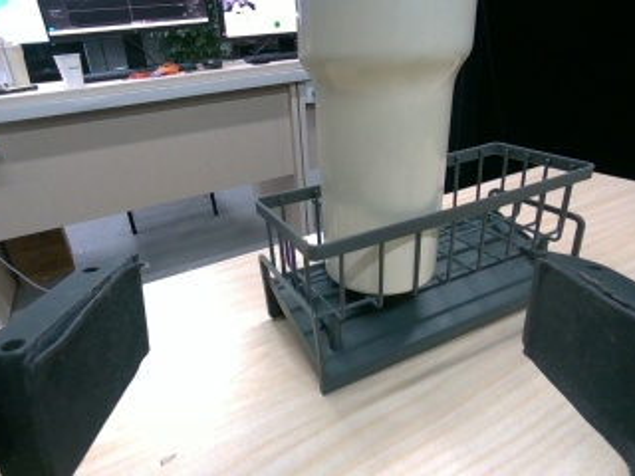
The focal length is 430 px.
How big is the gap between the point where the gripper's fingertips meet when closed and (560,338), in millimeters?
52

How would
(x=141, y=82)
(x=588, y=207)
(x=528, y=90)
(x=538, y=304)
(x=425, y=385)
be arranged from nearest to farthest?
(x=538, y=304) < (x=425, y=385) < (x=588, y=207) < (x=528, y=90) < (x=141, y=82)

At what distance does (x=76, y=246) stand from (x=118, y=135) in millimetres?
896

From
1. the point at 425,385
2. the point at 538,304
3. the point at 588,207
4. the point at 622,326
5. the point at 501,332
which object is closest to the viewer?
the point at 622,326

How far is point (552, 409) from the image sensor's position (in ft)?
0.833

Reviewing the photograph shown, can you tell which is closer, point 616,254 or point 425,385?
point 425,385

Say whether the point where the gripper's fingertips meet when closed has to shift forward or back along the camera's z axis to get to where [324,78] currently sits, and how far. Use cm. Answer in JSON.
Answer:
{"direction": "forward", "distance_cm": 12.0}

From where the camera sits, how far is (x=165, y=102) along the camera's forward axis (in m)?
1.375

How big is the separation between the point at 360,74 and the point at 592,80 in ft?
3.255

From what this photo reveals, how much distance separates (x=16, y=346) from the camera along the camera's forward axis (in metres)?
0.061

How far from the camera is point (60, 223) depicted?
1.366 meters

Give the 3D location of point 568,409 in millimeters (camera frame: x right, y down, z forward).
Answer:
(145, 100, 253)

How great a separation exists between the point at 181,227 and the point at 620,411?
7.164 ft

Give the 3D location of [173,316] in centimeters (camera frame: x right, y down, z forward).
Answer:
(-12.3, 6.7, 36.2)

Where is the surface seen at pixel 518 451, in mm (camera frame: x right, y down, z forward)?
(106, 113, 230)

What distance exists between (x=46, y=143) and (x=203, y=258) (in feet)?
2.438

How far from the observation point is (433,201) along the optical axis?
0.267 meters

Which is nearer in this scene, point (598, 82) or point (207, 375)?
point (207, 375)

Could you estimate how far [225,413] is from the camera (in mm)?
264

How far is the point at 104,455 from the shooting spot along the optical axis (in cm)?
24.1

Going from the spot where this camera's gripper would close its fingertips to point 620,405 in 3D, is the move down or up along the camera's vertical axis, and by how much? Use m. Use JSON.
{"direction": "down", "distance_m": 0.019}

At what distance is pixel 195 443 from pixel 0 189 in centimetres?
136.1

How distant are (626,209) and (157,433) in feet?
1.752

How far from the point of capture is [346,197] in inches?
10.11

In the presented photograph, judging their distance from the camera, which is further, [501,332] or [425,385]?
[501,332]

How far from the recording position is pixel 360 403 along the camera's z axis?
0.873 feet

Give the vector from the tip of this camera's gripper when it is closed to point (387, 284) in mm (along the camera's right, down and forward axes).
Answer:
(40, 23, 167)
